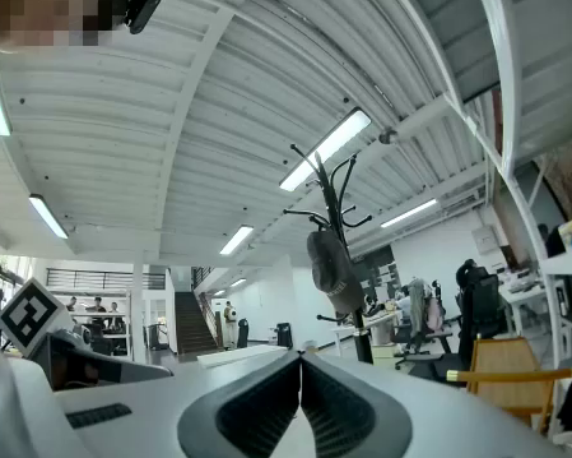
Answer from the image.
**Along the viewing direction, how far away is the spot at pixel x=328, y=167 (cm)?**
It's roughly 264.0 cm from the lens.

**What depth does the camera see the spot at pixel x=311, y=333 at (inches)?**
Looks like 166.4 in.

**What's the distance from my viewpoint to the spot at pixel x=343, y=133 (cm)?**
That's 164.8 cm.

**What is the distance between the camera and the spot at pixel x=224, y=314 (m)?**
4.447 m or so.

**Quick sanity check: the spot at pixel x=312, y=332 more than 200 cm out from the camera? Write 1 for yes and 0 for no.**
1

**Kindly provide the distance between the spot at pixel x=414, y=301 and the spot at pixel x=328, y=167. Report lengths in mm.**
About 2137 mm.

